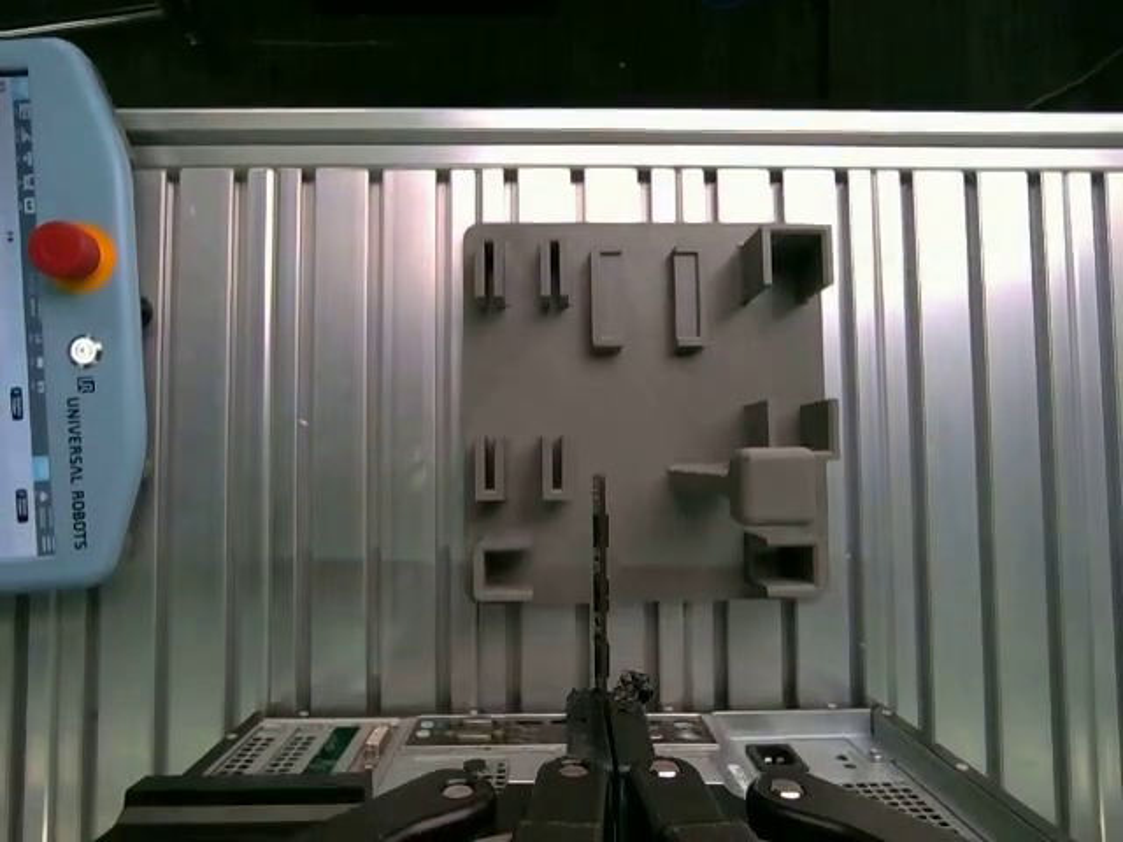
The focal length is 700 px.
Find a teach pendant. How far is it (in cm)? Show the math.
Location: (53, 316)
Edges: (73, 46), (73, 586)
Apparent size = 586 − 46 = 540 px
Actual size ≈ 28.9 cm
Distance from the camera = focal length × actual size / apparent size = 700 × 28.9 / 540 = 37.5 cm
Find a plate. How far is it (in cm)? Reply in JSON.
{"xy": [650, 404], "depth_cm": 39.7}
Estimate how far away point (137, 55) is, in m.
1.160
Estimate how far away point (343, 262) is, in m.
0.402
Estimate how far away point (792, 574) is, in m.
0.373
